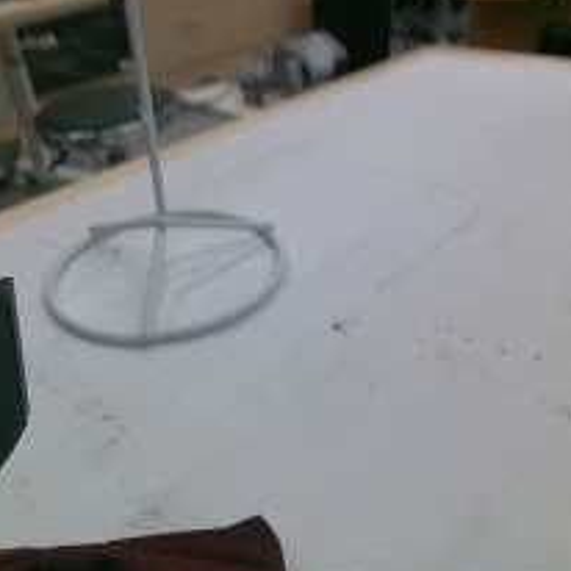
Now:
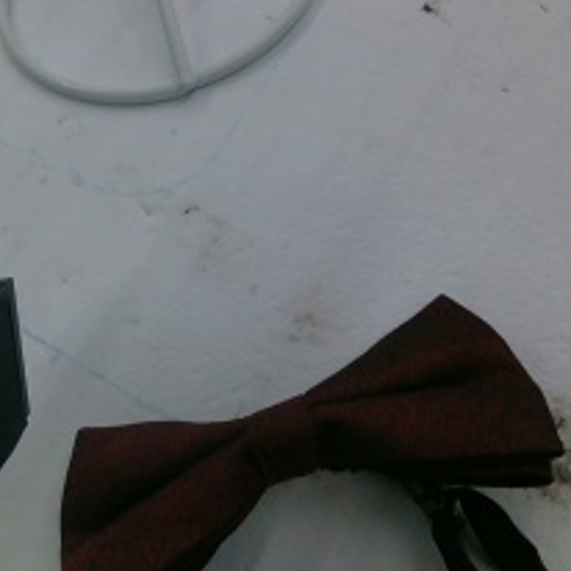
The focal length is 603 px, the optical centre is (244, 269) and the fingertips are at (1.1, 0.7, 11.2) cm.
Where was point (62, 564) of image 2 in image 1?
out of view
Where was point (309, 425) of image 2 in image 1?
[91, 559]
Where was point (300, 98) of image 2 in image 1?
[222, 362]
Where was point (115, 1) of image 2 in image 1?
[130, 281]
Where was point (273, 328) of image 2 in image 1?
[123, 513]
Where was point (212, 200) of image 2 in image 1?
[126, 414]
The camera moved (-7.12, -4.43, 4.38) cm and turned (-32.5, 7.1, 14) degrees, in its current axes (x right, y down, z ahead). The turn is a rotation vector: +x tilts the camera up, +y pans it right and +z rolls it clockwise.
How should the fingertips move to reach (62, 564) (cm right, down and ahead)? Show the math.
Match in image 1: out of view, so can't triangulate
Estimated depth ≈ 14.2 cm
Right of the camera = (x − centre x) × depth / focal length = (62 − 244) × 14.2 / 603 = -4.3 cm
Down from the camera = (y − centre y) × depth / focal length = (564 − 269) × 14.2 / 603 = 6.9 cm
From the fingertips = (right, down, depth) − fingertips = (-4.3, 6.9, 14.2) − (1.1, 0.7, 11.2) = (-5.4, 6.2, 3.0) cm
Would the fingertips close on that exact spot? no
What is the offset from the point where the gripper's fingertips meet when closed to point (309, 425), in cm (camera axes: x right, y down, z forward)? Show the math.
Match in image 1: (91, 559)
Lens distortion: small
Without the rotation = (91, 559) rotated by (32.5, -7.1, -14) degrees = (59, 237)
Disparity in x = 59 − 309 = -250 px
Pixels from centre = 59 − 244 = -185 px
Depth = (focal length × move right − pixels from centre × move ahead) / disparity = (603 × (-7.12) − (-185) × 4.38) / (-250) = (-4293.36 − (-810.3)) / (-250) = -3483.06 / (-250) = 13.9 cm
Right of the camera = (x − centre x) × depth / focal length = (309 − 244) × 13.9 / 603 = 1.5 cm
Down from the camera = (y − centre y) × depth / focal length = (425 − 269) × 13.9 / 603 = 3.6 cm
From the fingertips = (right, down, depth) − fingertips = (1.5, 3.6, 13.9) − (1.1, 0.7, 11.2) = (0.4, 2.9, 2.7) cm
Would the fingertips close on that exact spot? no
